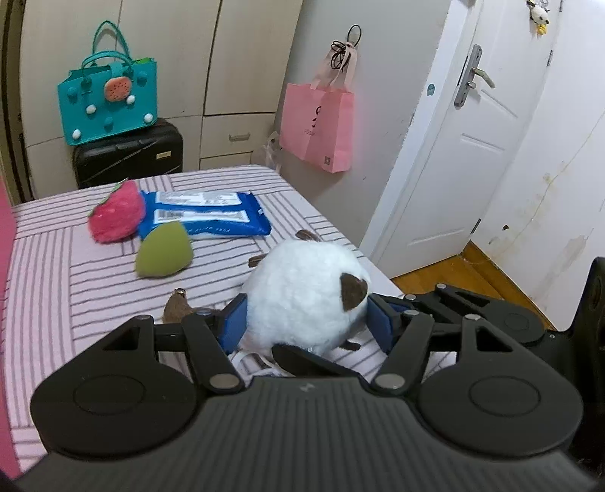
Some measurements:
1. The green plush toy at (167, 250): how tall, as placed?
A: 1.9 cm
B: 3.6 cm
B: 3.6 cm
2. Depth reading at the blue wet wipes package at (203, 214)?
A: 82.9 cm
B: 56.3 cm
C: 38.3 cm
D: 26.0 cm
D: 26.0 cm
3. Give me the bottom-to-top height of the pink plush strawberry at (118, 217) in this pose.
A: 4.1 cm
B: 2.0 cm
A: 4.1 cm
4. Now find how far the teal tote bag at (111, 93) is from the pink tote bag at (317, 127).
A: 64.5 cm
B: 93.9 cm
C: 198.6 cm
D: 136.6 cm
A: 64.5 cm
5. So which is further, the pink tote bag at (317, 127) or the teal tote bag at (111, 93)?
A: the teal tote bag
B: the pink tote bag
B: the pink tote bag
